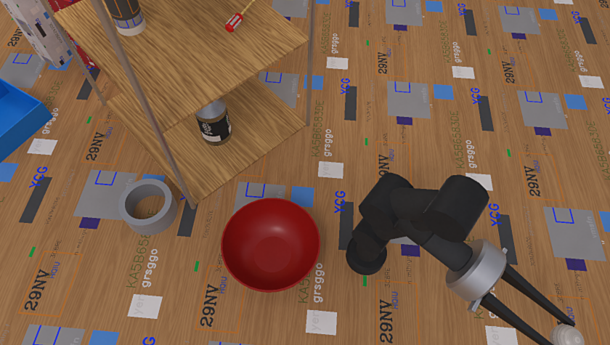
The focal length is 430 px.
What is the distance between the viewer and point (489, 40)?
1128 millimetres

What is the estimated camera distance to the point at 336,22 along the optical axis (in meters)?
1.154

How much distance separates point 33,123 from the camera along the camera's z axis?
0.934 meters

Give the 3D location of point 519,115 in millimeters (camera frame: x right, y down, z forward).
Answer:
(505, -135, 1000)

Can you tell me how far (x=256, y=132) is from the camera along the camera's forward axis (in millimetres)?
954

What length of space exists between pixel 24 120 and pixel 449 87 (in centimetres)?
97.0

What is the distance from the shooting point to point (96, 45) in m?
0.739

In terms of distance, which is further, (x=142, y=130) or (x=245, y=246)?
(x=142, y=130)

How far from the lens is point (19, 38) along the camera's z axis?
1.100m

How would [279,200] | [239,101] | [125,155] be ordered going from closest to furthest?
[279,200]
[125,155]
[239,101]

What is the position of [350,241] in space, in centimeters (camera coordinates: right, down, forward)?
(8.5, 12.9, 79.7)

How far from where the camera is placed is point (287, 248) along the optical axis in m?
0.817

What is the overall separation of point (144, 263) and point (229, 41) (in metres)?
0.440

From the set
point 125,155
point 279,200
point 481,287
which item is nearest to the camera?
point 481,287

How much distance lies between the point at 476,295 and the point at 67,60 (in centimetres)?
105.8

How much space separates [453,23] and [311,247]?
2.514 feet

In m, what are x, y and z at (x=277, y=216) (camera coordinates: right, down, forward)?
(-0.053, 0.085, 0.828)

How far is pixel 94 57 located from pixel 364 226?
535 mm

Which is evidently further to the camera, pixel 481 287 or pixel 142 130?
pixel 142 130

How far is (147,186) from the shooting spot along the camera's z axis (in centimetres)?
84.1

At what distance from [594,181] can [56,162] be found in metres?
1.154

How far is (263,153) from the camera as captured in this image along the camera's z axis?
92.6 cm
